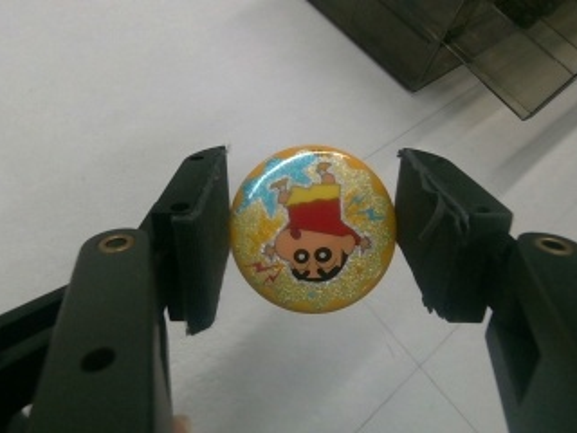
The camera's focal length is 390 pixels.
please estimate depth for the round badge seen at 312,228
Measure in millimeters.
=> 92 millimetres
Checking: how far is the spot at pixel 123,82 from my camera right now, in millimeters?
=> 219 millimetres
Estimate the camera's range to the spot at pixel 375,139. Measure in millimeters.
=> 226 millimetres
Checking: how far is the spot at pixel 141,82 from my camera right now, in millimeters?
=> 221 millimetres
Compare the depth of the spot at pixel 498,145 and the spot at pixel 74,294. Which is farther?
=> The spot at pixel 498,145
Which of the two, the spot at pixel 482,168 or the spot at pixel 283,219, is further from the camera?
=> The spot at pixel 482,168
The spot at pixel 123,82 from the round badge seen at 312,228, distance, in millimeters?
=> 179 millimetres
